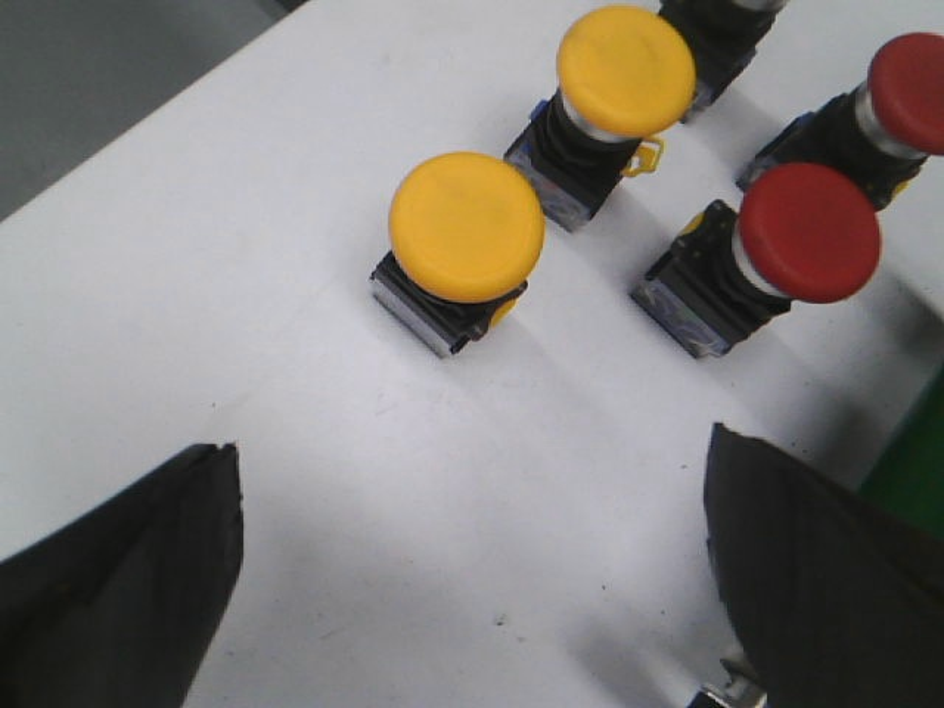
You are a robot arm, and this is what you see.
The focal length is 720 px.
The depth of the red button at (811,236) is 18.5 centimeters.
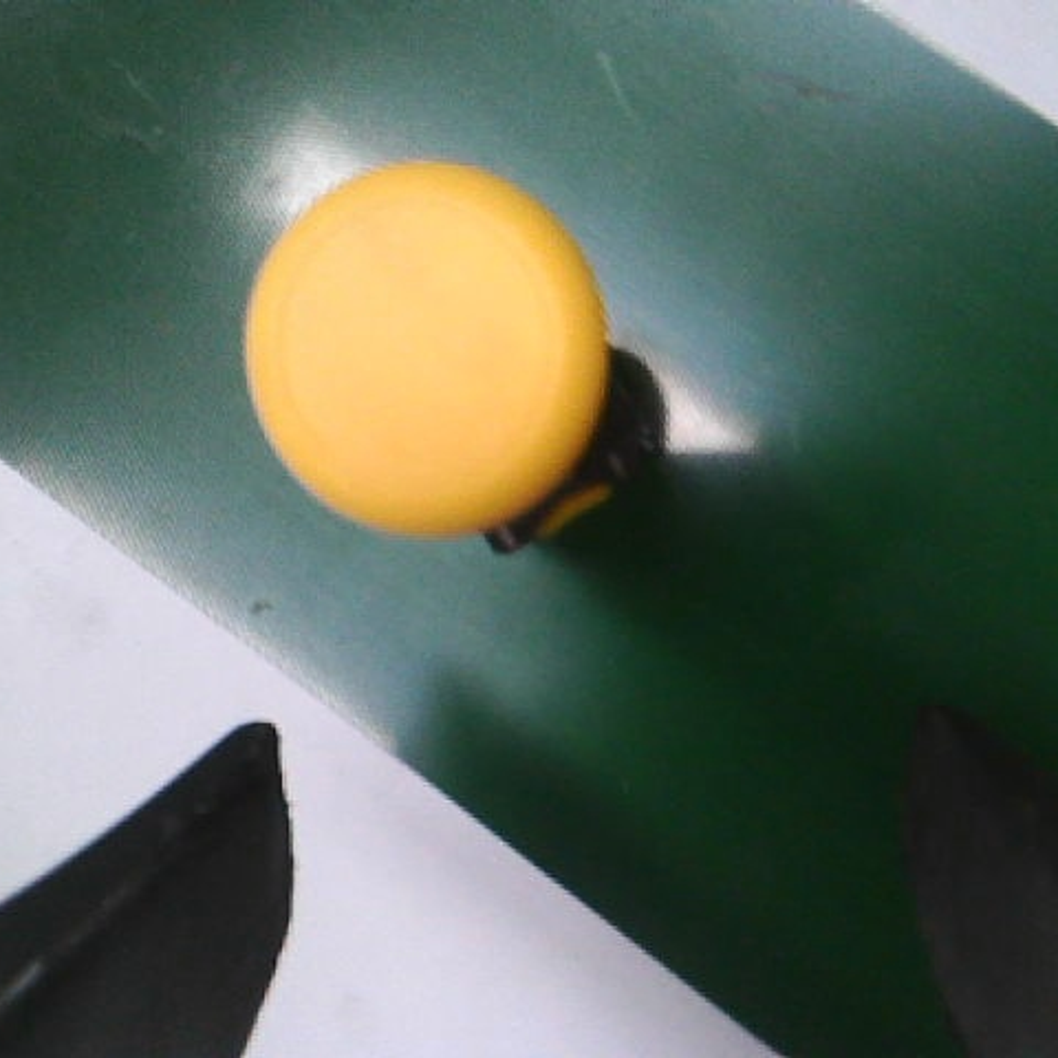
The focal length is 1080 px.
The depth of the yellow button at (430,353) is 9.2 centimeters.
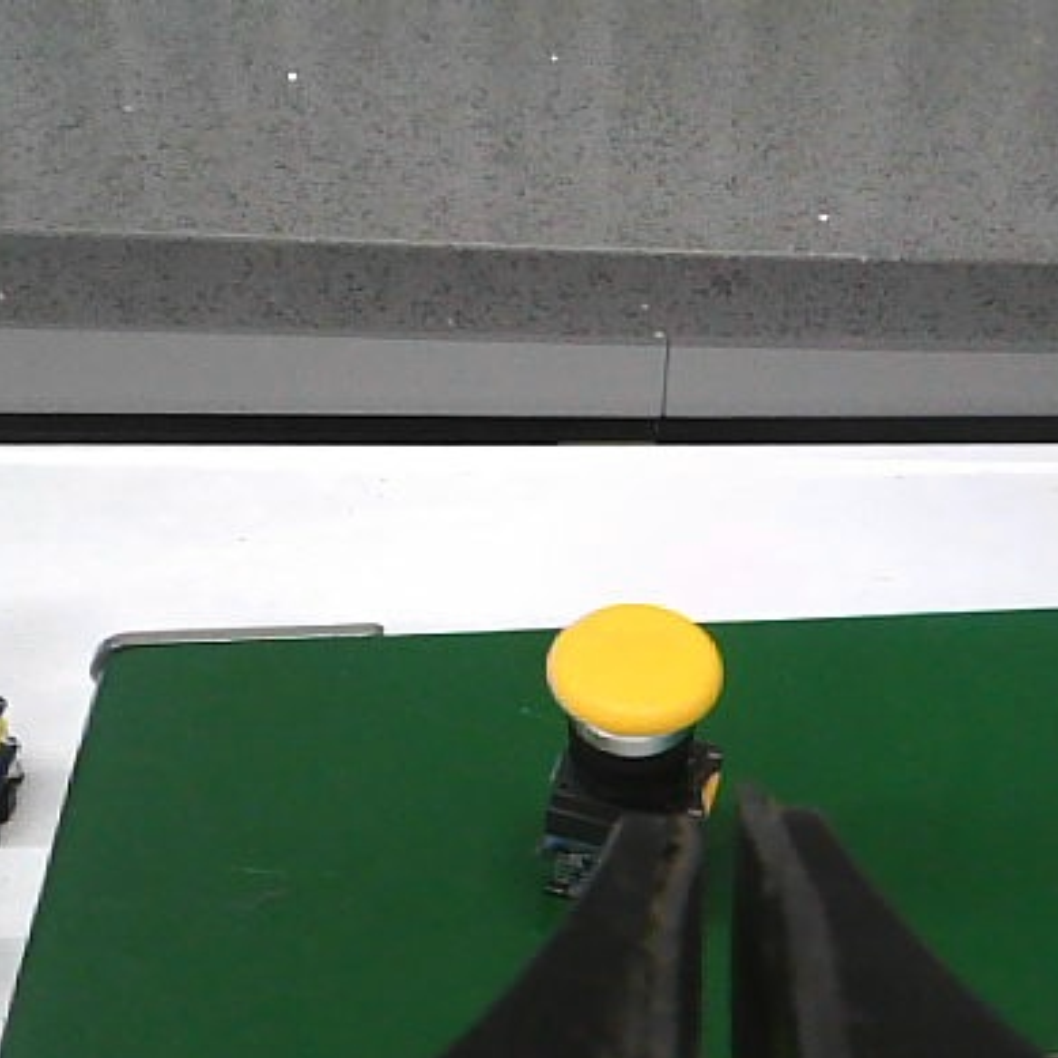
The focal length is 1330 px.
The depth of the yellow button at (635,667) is 29.1 centimeters.
